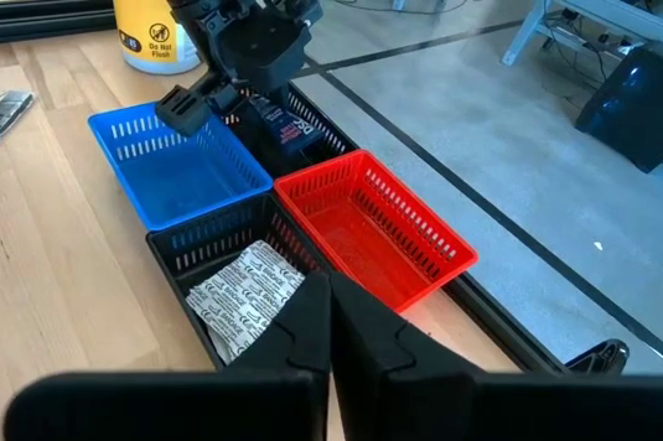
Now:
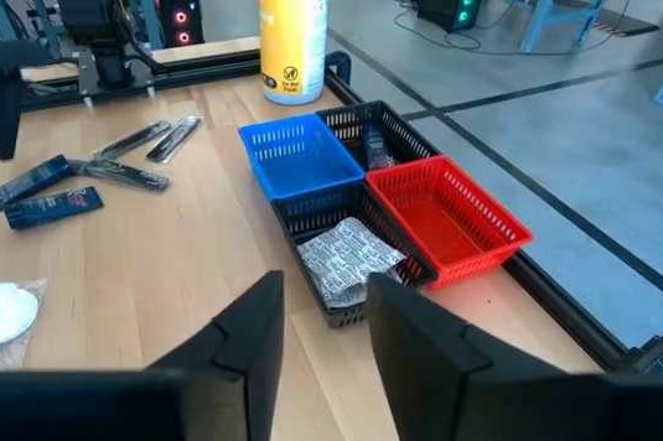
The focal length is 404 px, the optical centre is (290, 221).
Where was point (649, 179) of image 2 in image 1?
[503, 135]
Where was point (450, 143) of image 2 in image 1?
[336, 103]
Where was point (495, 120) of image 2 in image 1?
[375, 79]
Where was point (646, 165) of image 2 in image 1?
[499, 122]
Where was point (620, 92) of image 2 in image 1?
[475, 53]
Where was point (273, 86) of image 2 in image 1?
[136, 49]
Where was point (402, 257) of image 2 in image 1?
hidden
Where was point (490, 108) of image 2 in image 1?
[369, 66]
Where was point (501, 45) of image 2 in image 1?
[375, 0]
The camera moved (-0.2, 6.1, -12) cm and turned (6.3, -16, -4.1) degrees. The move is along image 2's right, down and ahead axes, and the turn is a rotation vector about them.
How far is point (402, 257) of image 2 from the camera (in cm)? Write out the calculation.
Same point in image 1: hidden, so can't triangulate
Depth ~ 39.5 cm
